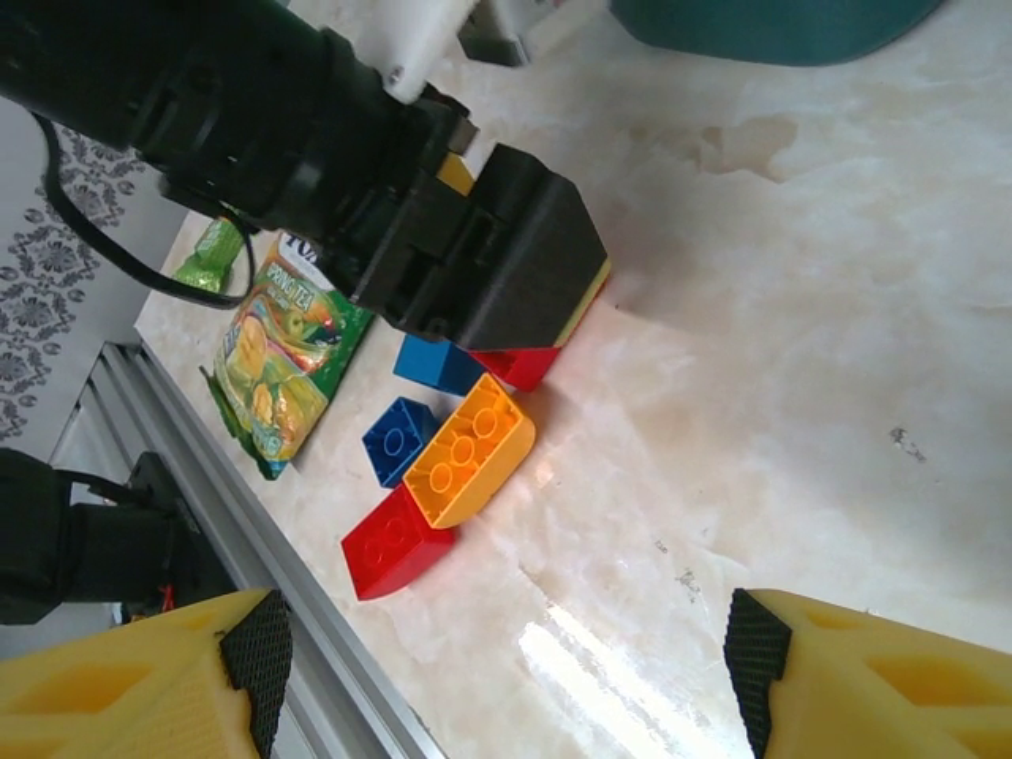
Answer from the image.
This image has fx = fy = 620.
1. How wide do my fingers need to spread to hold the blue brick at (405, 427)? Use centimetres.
Roughly 3.9 centimetres.
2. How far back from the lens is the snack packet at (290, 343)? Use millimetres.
360 millimetres, roughly.
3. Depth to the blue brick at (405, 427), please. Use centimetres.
The depth is 29.9 centimetres.
